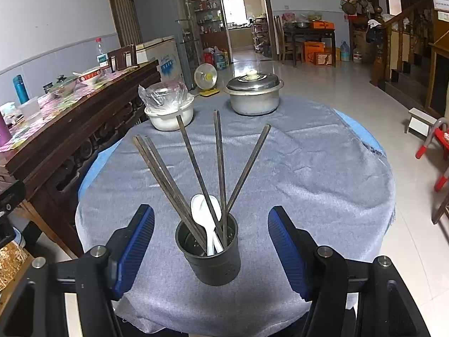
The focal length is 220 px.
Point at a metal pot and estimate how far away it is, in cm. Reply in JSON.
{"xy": [253, 93], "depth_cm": 68.3}
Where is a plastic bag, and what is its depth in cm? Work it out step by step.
Pixel: (165, 98)
Edge pixels: (142, 101), (188, 94)
Size in pixels = √((188 − 142)² + (101 − 94)²) = 47 px
Physical size ≈ 15.8 cm
Depth = focal length × physical size / size in pixels = 220 × 15.8 / 47 = 74.0 cm
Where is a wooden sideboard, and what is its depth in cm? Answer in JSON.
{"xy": [52, 162], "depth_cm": 48.4}
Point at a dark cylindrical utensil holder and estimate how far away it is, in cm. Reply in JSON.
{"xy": [218, 269], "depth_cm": 25.3}
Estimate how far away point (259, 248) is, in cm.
33.0
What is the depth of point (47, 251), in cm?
105.7
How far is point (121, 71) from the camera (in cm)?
100.6
